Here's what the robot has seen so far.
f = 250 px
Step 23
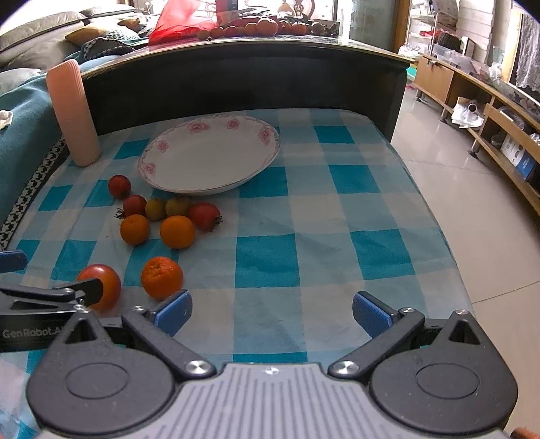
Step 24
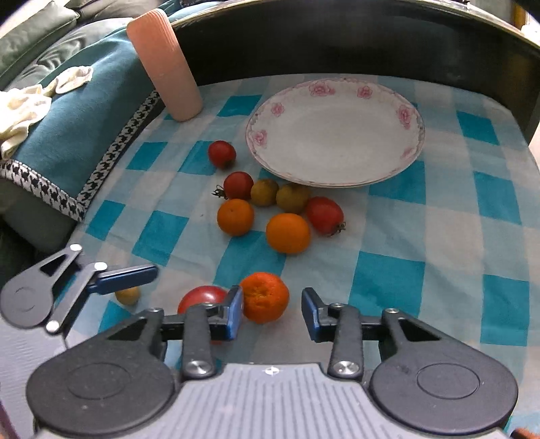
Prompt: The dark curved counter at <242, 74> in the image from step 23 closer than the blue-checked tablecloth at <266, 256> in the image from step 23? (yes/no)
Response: no

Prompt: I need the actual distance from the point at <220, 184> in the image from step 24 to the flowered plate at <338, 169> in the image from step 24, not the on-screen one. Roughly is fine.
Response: 124 mm

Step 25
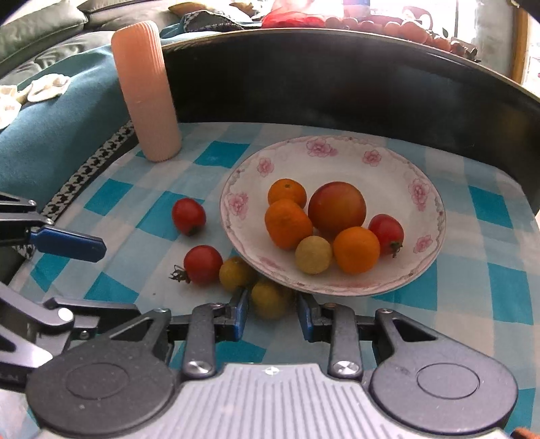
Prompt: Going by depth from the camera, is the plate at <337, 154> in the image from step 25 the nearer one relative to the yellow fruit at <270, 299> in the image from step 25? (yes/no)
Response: no

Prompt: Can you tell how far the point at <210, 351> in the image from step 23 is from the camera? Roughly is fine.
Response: 174 mm

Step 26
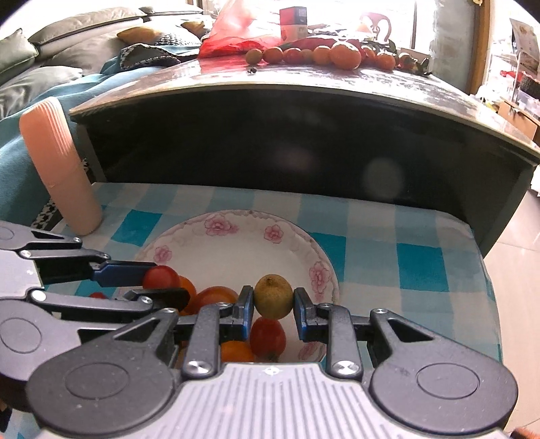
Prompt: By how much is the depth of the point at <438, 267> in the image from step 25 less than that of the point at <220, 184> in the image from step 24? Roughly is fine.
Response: 93 mm

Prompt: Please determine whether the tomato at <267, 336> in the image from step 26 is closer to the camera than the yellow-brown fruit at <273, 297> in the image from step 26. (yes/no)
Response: no

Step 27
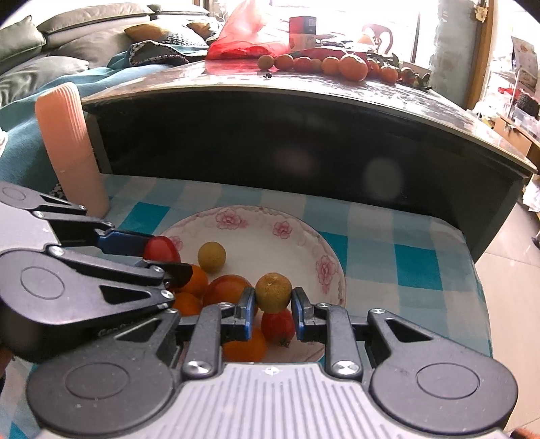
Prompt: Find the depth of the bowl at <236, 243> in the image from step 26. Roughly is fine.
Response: 246 mm

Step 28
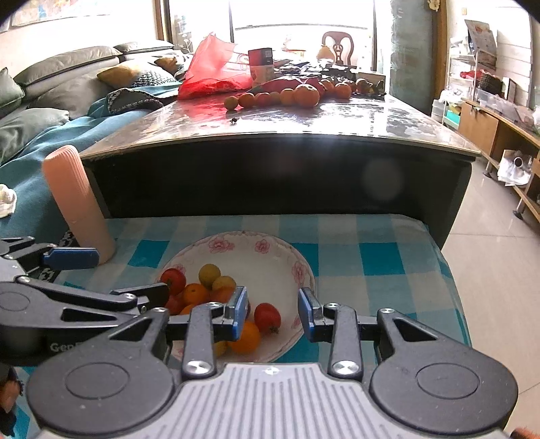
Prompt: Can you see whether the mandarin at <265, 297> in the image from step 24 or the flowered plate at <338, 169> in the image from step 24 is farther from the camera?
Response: the flowered plate

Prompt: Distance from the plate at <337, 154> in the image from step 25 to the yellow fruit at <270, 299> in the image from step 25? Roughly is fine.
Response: 174 mm

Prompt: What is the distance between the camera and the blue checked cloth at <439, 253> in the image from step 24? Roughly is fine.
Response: 170 mm

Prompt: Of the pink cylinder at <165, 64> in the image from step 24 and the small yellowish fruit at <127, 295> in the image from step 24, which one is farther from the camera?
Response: the pink cylinder

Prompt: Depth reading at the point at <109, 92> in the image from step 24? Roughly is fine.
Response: 281 mm

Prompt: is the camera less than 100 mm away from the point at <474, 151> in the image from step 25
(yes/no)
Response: no

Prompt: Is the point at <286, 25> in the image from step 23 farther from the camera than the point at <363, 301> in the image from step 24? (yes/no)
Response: yes

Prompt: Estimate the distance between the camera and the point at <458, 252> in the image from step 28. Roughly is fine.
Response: 687 mm

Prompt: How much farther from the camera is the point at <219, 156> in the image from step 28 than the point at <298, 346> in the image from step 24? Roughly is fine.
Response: 152 mm

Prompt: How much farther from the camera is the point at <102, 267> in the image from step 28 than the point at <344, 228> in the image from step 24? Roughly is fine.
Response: 143 mm

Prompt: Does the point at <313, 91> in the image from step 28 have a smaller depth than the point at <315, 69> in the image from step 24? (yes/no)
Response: no

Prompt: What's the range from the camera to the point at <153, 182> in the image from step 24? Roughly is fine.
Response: 295 mm

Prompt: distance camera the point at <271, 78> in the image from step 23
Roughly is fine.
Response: 366 mm

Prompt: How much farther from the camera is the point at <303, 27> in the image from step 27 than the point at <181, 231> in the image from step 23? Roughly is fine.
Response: 212 mm

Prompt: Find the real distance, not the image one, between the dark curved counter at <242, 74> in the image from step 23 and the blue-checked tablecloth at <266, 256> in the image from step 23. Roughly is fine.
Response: 317 mm

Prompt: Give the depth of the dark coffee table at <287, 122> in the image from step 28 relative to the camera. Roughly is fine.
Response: 322 mm

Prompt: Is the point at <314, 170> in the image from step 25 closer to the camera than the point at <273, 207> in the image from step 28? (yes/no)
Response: yes

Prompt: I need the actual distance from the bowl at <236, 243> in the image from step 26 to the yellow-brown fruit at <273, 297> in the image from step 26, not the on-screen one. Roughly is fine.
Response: 122 mm

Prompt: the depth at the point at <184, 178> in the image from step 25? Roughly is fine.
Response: 277 mm

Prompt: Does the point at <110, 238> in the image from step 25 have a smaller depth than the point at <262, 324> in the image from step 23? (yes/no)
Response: no

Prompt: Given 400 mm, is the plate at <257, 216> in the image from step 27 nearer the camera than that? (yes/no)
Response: yes

